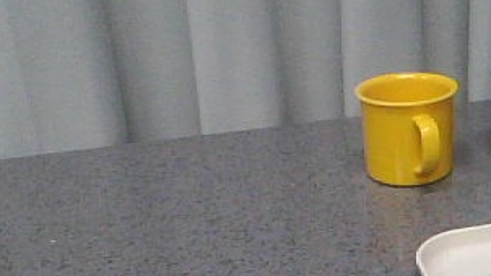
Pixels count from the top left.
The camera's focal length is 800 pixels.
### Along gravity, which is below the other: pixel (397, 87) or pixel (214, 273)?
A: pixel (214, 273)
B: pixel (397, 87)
A

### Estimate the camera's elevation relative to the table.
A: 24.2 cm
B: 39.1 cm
A

